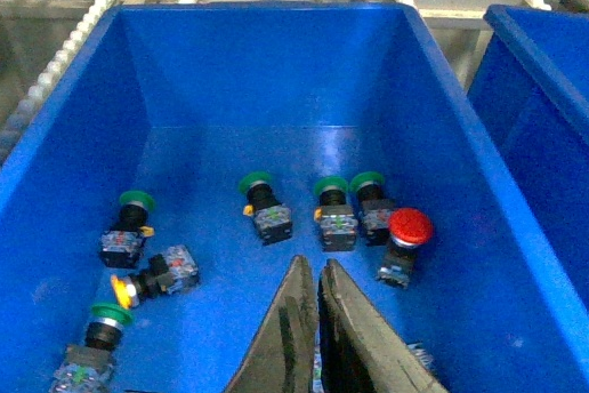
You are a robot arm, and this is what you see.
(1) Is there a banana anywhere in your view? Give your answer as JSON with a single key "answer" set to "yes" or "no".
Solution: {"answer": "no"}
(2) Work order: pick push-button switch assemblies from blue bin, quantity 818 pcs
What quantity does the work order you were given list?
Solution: 818 pcs
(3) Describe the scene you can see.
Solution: You are looking down into a blue bin with several small parts scattered across its floor, most of them dark with green round tops, plus one with a red top and one with a yellow end. Dark gripper fingers reach in from the bottom of the view. Part of another blue surface is visible on the right, outside the bin.
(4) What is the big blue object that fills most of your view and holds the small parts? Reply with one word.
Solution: Bin
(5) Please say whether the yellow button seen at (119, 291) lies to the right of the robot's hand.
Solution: no
